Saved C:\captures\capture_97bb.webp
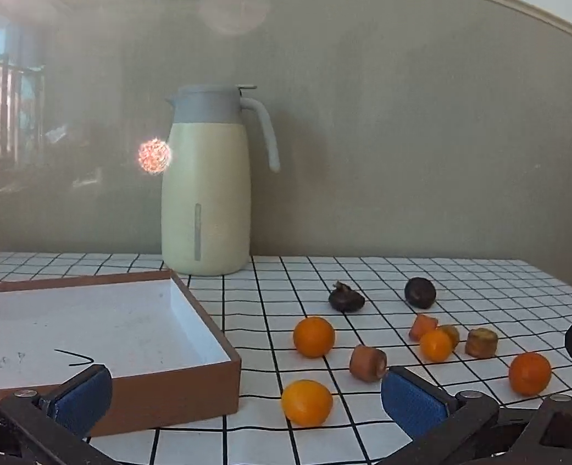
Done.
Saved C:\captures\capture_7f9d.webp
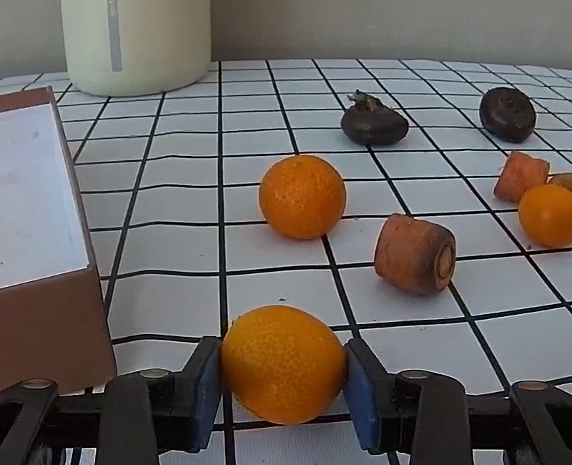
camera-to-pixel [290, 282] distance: 22.2 cm
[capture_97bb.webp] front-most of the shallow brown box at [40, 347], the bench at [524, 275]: the shallow brown box
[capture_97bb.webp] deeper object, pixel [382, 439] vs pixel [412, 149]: pixel [412, 149]
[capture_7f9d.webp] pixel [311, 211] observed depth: 23.3 cm
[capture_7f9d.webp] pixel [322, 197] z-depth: 23.4 cm
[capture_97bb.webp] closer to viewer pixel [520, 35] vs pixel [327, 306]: pixel [327, 306]
